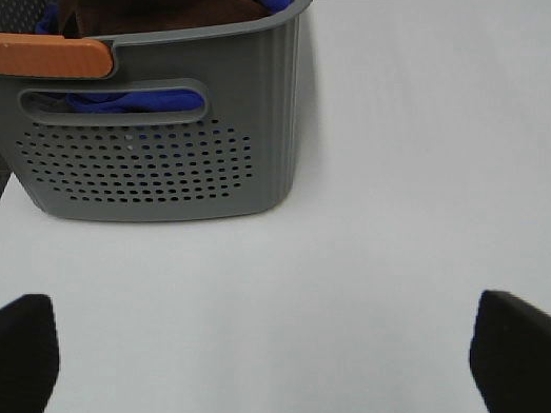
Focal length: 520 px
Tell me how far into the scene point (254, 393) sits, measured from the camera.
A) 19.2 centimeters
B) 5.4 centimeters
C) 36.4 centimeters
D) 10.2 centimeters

C) 36.4 centimeters

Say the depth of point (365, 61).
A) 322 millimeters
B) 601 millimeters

B) 601 millimeters

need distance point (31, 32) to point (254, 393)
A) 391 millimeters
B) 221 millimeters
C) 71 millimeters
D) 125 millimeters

A) 391 millimeters

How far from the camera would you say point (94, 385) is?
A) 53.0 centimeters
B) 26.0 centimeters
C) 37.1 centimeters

C) 37.1 centimeters

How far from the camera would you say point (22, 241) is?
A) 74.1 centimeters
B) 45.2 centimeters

B) 45.2 centimeters

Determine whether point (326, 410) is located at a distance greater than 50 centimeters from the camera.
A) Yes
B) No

B) No

